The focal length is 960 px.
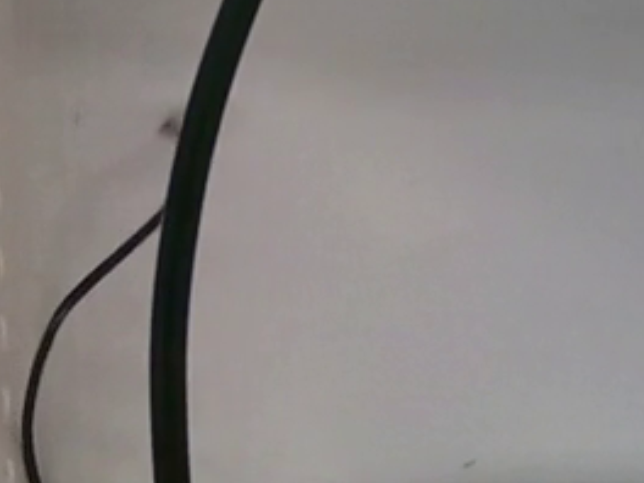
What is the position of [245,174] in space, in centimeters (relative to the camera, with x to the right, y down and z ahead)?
(-1.9, -1.6, 22.9)

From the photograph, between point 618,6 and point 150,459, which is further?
point 618,6

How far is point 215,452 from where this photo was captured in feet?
0.721

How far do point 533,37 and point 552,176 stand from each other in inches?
1.37

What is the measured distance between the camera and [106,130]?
0.742 ft

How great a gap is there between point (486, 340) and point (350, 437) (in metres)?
0.039

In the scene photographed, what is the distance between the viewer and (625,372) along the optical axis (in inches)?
9.24

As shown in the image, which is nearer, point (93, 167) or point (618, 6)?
point (93, 167)

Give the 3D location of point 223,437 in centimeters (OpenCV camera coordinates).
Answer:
(-2.3, 4.5, 22.0)

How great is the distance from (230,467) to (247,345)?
28mm

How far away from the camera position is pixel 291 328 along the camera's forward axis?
22.6cm

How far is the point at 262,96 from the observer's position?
9.14 inches

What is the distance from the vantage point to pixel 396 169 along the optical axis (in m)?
0.234

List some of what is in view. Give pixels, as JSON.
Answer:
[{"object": "single black wire", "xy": [189, 171]}]

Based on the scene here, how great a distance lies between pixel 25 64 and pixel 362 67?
8.2 cm

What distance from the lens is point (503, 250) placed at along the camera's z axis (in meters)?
0.235

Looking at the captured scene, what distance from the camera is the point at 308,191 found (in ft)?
0.756
